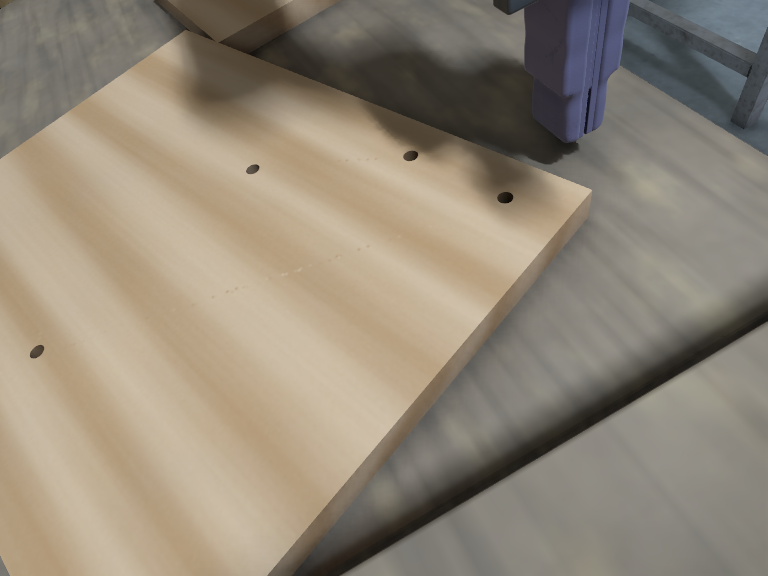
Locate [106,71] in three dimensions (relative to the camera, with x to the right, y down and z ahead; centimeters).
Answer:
(-23.0, -18.0, 43.5)

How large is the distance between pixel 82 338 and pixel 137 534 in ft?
0.338

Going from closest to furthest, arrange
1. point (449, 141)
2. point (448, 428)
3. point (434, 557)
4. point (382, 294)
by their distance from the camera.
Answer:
point (434, 557) → point (448, 428) → point (382, 294) → point (449, 141)

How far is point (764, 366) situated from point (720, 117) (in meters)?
1.413

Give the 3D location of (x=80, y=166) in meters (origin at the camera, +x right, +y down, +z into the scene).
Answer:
(-0.191, -0.077, 0.330)

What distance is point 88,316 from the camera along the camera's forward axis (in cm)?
25.5

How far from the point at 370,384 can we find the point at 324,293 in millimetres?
50

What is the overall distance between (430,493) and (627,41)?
1677 mm

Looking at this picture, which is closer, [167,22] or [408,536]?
[408,536]

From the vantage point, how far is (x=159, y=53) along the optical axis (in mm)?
394

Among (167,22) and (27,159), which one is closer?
(27,159)

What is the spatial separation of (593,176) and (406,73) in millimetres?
149

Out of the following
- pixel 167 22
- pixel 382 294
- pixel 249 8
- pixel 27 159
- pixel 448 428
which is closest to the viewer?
pixel 448 428

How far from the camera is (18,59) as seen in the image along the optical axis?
0.485 m

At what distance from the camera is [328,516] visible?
0.186 metres

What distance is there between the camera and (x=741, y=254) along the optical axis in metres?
0.220

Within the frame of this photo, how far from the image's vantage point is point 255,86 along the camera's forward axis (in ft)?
1.114

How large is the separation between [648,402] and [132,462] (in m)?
0.185

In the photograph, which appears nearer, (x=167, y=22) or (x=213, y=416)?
(x=213, y=416)

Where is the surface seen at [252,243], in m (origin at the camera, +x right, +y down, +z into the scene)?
(-0.065, -0.022, 0.259)

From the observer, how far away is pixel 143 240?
0.911 feet

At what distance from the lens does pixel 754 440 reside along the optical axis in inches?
4.95

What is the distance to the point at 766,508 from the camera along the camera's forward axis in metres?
0.118
